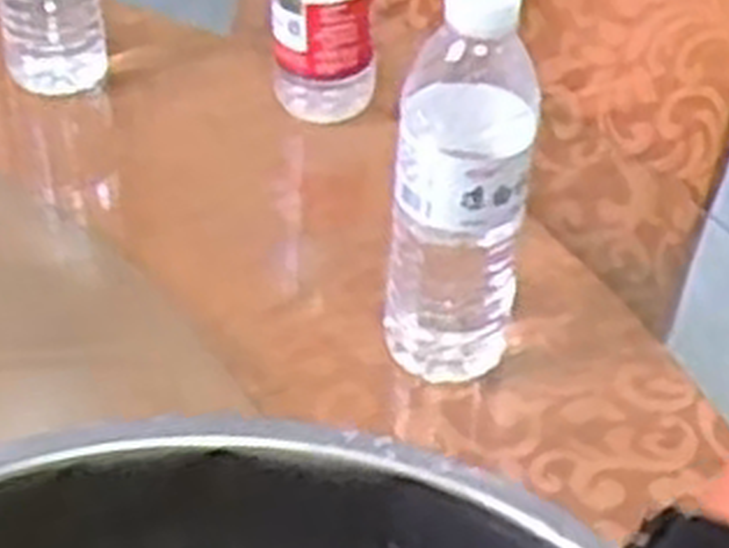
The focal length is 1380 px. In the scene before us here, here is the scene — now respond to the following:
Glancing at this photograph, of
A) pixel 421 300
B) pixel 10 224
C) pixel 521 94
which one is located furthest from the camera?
pixel 10 224

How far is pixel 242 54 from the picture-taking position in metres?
0.94

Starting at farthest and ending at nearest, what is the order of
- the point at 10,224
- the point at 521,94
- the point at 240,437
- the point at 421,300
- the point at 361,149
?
1. the point at 361,149
2. the point at 10,224
3. the point at 421,300
4. the point at 521,94
5. the point at 240,437

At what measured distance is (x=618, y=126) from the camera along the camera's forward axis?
0.87 metres

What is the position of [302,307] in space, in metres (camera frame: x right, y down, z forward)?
(-0.033, 0.018, 0.752)

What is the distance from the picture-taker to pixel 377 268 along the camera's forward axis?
0.78 m

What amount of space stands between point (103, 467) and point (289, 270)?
1.048 ft

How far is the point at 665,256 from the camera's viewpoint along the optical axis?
882 millimetres

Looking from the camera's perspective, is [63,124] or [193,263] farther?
[63,124]

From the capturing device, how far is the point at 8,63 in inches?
35.74

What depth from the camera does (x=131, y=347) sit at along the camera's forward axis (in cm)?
70.6

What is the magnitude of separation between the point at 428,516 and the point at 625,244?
1.487ft

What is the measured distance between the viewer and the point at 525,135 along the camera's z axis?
620mm

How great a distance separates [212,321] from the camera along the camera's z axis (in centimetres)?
74.1

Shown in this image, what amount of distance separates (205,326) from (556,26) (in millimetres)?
313

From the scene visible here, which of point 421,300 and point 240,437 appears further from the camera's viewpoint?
point 421,300

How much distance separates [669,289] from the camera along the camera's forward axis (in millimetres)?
894

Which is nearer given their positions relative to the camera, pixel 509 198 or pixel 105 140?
pixel 509 198

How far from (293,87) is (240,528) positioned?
0.42 metres

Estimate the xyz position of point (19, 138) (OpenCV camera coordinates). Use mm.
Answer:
(-226, -89, 907)

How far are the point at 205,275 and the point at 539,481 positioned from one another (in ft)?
0.74

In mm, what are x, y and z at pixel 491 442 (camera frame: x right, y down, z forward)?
(62, 83, 681)

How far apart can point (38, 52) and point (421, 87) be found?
0.34 metres
